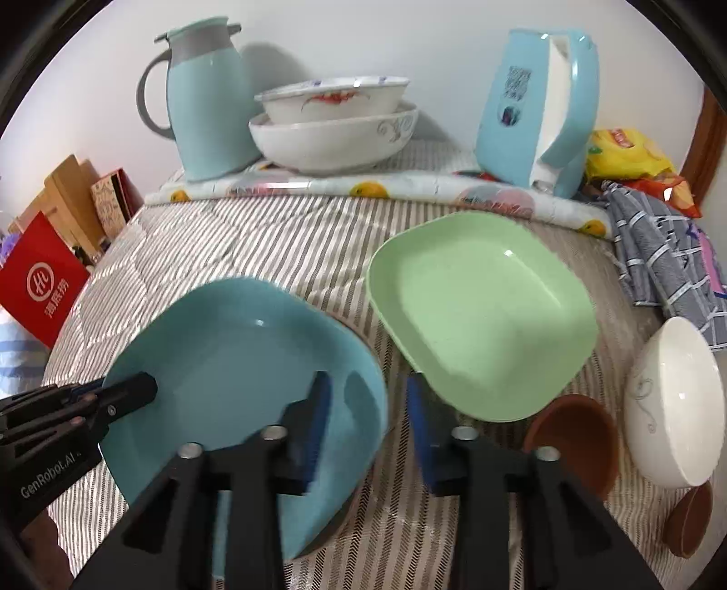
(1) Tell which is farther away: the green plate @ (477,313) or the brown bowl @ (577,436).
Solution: green plate
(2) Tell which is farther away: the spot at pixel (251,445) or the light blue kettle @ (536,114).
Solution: light blue kettle @ (536,114)
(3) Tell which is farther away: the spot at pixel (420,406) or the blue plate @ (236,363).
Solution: blue plate @ (236,363)
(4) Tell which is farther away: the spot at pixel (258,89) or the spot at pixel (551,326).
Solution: spot at pixel (258,89)
